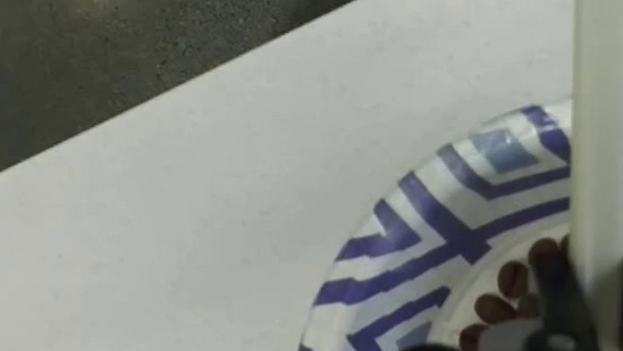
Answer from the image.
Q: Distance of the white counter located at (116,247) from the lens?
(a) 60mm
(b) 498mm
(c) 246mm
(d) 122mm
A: (c) 246mm
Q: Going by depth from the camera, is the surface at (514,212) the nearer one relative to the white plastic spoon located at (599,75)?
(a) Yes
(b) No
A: (b) No
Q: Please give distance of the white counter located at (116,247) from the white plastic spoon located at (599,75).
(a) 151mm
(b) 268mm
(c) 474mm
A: (a) 151mm
